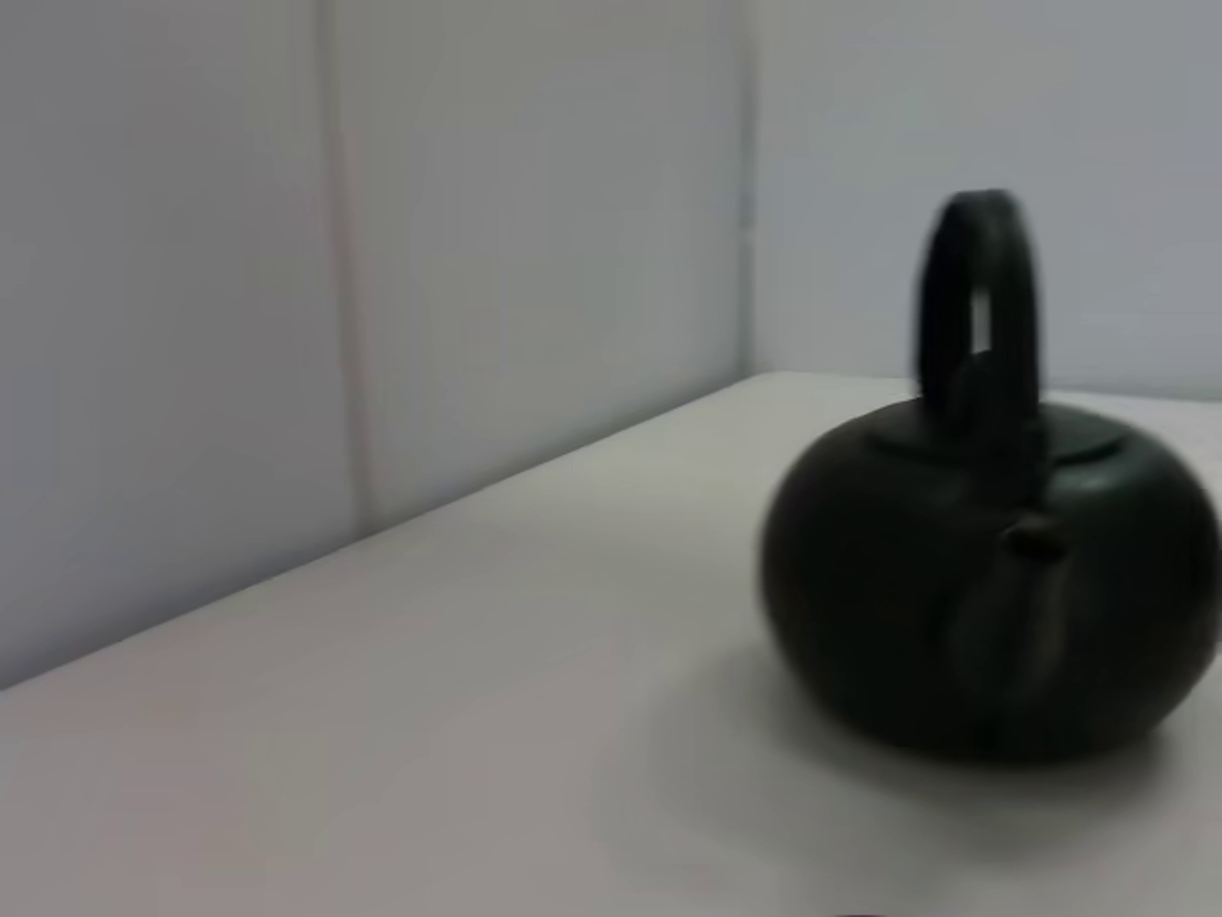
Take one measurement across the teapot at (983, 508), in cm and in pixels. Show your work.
Physical span ≈ 11.6 cm
Opposite edges: (779, 643), (1119, 420)
Span in the image = √((1119 - 779)² + (643 - 420)²) = 407 px
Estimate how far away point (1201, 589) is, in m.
0.309
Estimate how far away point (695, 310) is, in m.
0.803
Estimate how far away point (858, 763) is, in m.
0.336
